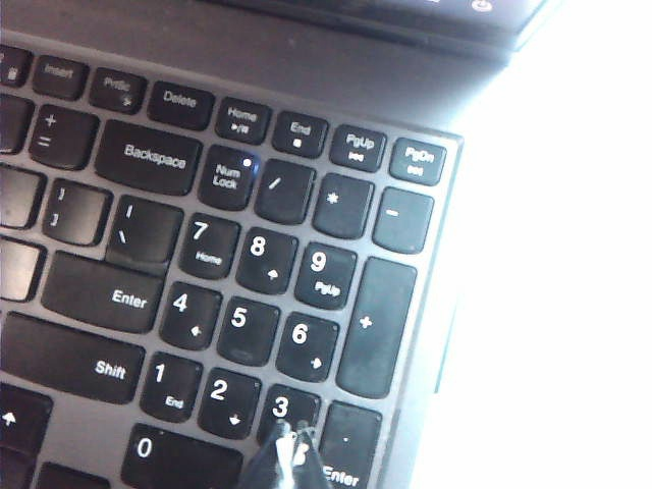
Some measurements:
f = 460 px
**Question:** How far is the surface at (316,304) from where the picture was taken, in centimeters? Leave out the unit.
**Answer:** 11.8

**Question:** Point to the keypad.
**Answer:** (264,307)

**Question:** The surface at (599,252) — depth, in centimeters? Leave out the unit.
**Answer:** 13.4

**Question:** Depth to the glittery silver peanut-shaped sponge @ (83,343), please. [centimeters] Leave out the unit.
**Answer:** Not in frame

